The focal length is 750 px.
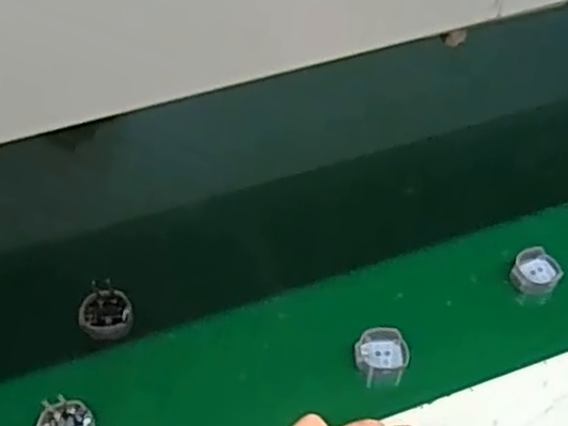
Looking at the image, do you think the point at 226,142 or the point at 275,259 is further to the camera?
the point at 275,259

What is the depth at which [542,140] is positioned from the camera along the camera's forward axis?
3.185 ft

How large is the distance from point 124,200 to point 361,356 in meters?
0.446

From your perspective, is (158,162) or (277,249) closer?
(158,162)

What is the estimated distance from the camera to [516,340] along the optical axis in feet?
1.482

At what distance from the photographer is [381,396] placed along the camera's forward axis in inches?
16.57

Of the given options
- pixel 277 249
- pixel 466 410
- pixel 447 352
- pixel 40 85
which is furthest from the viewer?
pixel 277 249

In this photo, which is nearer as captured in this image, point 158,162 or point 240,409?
point 240,409

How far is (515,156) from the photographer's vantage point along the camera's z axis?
0.972m

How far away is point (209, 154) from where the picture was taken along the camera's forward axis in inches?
32.57

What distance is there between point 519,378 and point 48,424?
0.823ft

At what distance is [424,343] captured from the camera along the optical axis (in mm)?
435

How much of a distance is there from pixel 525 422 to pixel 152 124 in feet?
1.688

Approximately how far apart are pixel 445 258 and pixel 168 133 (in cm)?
42.1

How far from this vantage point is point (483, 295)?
45.2cm

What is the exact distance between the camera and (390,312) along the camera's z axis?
435 mm

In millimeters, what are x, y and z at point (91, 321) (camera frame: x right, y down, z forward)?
(-111, 63, 433)

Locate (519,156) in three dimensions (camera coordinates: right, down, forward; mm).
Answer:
(308, -74, 976)

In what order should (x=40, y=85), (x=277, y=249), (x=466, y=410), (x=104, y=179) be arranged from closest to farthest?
(x=40, y=85)
(x=466, y=410)
(x=104, y=179)
(x=277, y=249)

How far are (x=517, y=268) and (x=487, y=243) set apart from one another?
3.0 centimetres

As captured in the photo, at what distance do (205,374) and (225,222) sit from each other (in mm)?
472

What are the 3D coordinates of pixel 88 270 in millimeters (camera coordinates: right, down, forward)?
(-211, 62, 804)

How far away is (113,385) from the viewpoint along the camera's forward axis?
0.411 meters
